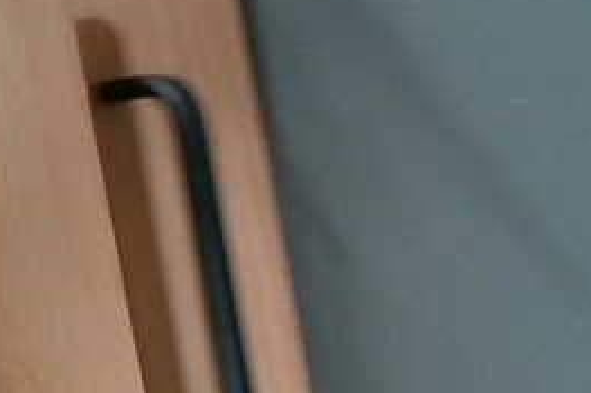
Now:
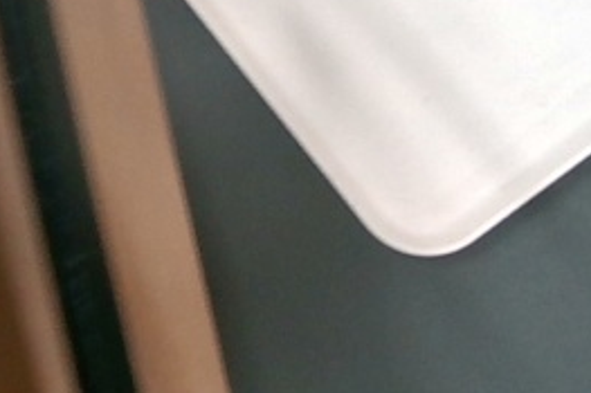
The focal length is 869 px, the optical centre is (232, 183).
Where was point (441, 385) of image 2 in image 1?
out of view
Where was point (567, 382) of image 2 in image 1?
out of view
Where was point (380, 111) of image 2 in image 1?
out of view
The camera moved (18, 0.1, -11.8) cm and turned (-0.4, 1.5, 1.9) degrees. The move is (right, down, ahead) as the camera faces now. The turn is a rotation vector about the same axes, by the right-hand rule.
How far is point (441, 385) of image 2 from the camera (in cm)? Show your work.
Match in image 1: out of view, so can't triangulate
Estimated depth ≈ 41.1 cm
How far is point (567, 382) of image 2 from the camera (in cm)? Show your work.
Match in image 1: out of view, so can't triangulate
Estimated depth ≈ 38.7 cm
